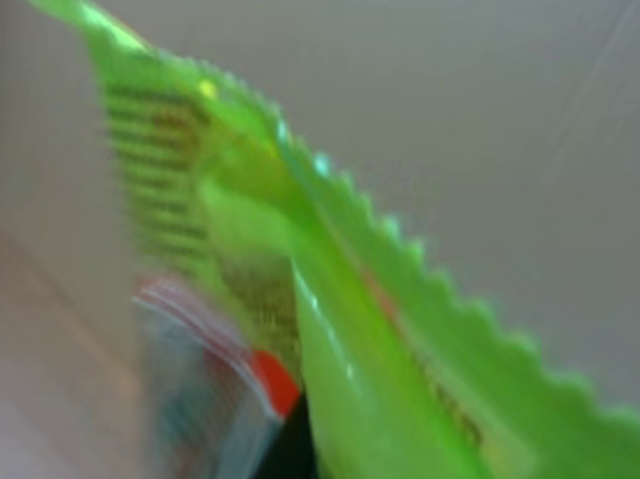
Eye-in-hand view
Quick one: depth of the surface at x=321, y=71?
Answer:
Roughly 35.1 centimetres
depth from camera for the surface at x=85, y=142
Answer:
Roughly 51.9 centimetres
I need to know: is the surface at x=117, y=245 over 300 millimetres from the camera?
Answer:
Yep
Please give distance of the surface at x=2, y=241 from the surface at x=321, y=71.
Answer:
Roughly 48.3 centimetres
